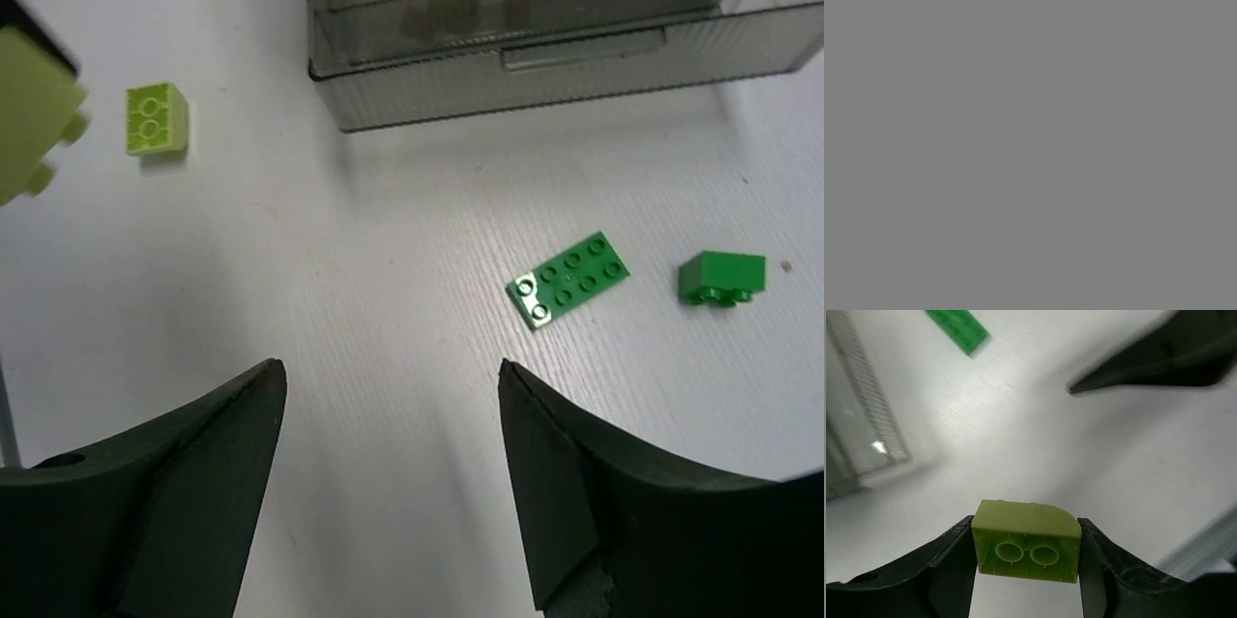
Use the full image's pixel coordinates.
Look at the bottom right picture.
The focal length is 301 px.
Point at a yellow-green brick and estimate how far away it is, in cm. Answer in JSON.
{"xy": [1026, 547], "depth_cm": 13.6}
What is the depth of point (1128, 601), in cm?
6.2
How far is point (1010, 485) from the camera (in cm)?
34.2
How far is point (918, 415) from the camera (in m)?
0.321
